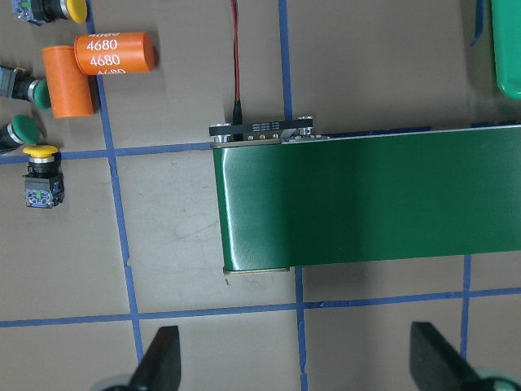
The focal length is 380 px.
1. Along the line the hand is pointing, how far ahead of the fingertips does the orange cylinder located at 111,53 lie? Roughly is fine.
30 centimeters
2. From the wrist camera view, is the orange cylinder located at 111,53 on the gripper's left side? Write 1 for yes and 0 for no.
1
3. tool tip to the long dark green conveyor belt located at 431,193, distance please
Roughly is fine.
34 centimeters
4. What is the up/down distance the TCP must travel in the tool frame to align with the orange cylinder located at 111,53? Roughly is fine.
19 centimeters up
